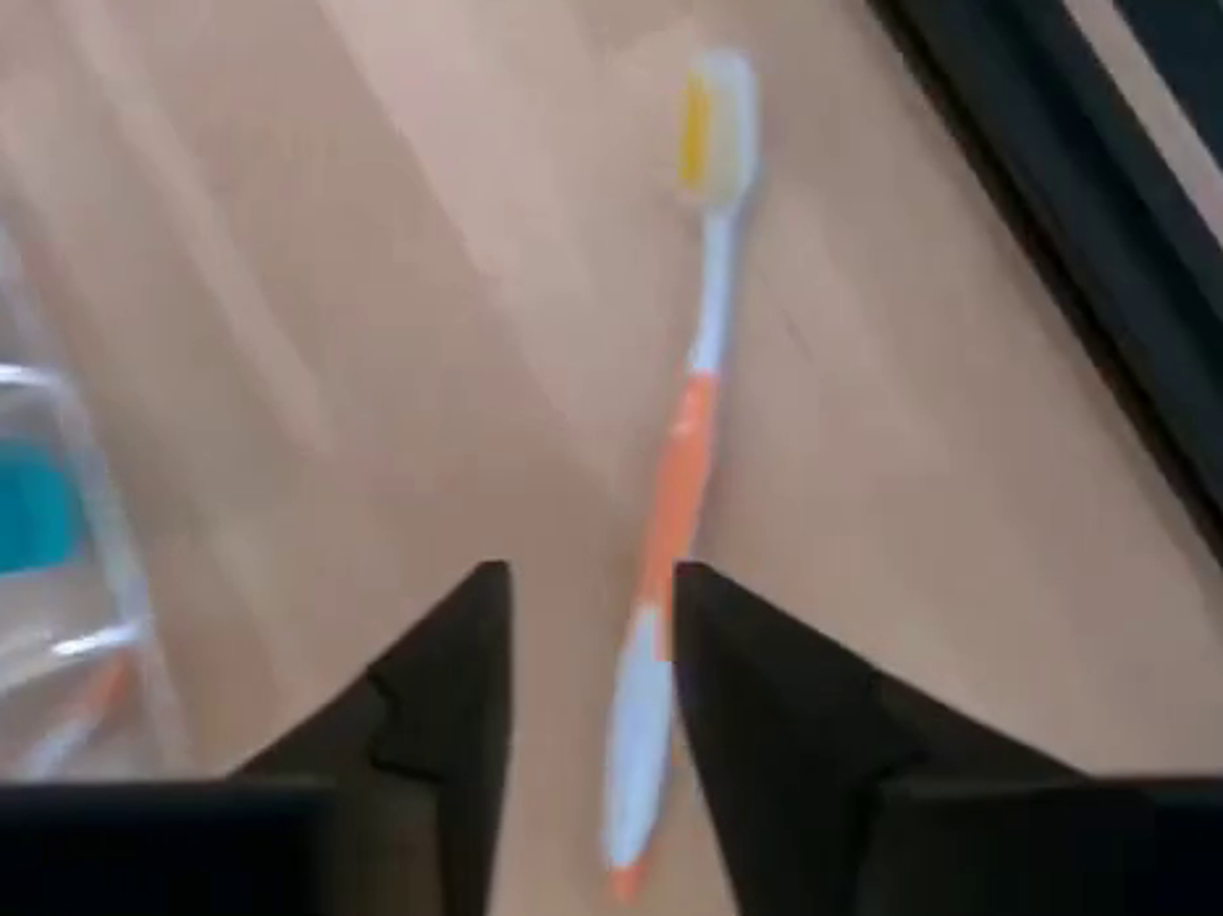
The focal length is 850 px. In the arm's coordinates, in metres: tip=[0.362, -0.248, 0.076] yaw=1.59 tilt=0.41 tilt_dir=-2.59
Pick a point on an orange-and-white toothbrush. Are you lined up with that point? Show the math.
Orange-and-white toothbrush: at (678, 489)
Spot straight below the gripper: (650, 536)
Gap right in the picture ≈ 0.006 m
Gap up in the picture ≈ 0.011 m
Picture right, in the arm's axes = (cos(yaw), sin(yaw)) = (cos(1.59), sin(1.59)) = (-0.019, 1.000)
Picture up, in the arm's axes = (-sin(yaw), cos(yaw)) = (-1.000, -0.019)
Move = gap right × picture right + gap up × picture up = 0.006 × (-0.019, 1.000) + 0.011 × (-1.000, -0.019) = (-0.011, 0.006) m
New position = tip + move = (0.362, -0.248) + (-0.011, 0.006) = (0.351, -0.242) m
Length of the move = √((-0.011)² + 0.006²) = 0.013 m
Lined up (within 0.02 m)? 0.013 < 0.02, so yes
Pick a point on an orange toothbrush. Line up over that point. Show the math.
Orange toothbrush: at (636, 775)
Spot straight below the gripper: (650, 536)
Gap right in the picture ≈ -0.003 m
Gap up in the picture ≈ -0.055 m
Picture right, in the arm's axes = (cos(yaw), sin(yaw)) = (cos(1.59), sin(1.59)) = (-0.019, 1.000)
Picture up, in the arm's axes = (-sin(yaw), cos(yaw)) = (-1.000, -0.019)
Move = gap right × picture right + gap up × picture up = -0.003 × (-0.019, 1.000) + (-0.055) × (-1.000, -0.019) = (0.055, -0.002) m
New position = tip + move = (0.362, -0.248) + (0.055, -0.002) = (0.417, -0.250) m
Length of the move = √(0.055² + (-0.002)²) = 0.055 m
Lined up already (within 0.02 m)? 0.055 ≥ 0.02, so no
